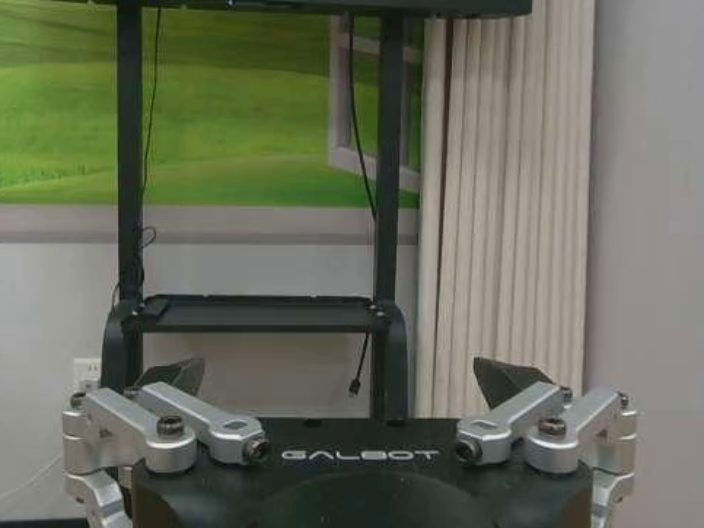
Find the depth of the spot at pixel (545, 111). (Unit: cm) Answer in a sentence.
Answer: In this image, the depth of the spot at pixel (545, 111) is roughly 119.9 centimetres.
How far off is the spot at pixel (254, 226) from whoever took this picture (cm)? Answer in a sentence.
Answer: The depth of the spot at pixel (254, 226) is 126.1 centimetres.
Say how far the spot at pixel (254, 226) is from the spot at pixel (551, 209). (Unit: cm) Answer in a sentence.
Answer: Measured in 3D, the distance from the spot at pixel (254, 226) to the spot at pixel (551, 209) is 64.0 centimetres.
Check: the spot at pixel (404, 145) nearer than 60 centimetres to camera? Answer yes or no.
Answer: No
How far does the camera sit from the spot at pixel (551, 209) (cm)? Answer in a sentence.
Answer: The spot at pixel (551, 209) has a depth from the camera of 123.2 centimetres.
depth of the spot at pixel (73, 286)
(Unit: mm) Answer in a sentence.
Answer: The spot at pixel (73, 286) is at a depth of 1206 millimetres.
